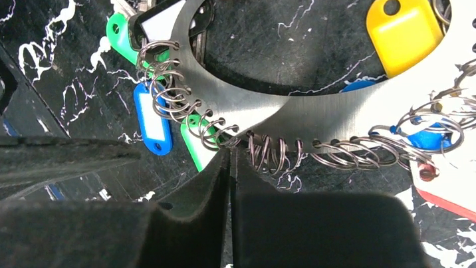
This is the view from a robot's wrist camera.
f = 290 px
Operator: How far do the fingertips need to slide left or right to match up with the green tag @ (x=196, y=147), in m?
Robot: 0.020 m to the left
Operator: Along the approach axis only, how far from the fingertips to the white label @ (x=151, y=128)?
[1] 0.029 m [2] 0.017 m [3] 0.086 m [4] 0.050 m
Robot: [1] 0.029 m
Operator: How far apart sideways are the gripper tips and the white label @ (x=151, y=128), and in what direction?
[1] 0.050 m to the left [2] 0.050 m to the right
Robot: [1] 0.050 m to the left
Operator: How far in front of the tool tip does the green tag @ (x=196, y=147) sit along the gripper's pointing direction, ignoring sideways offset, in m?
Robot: 0.012 m
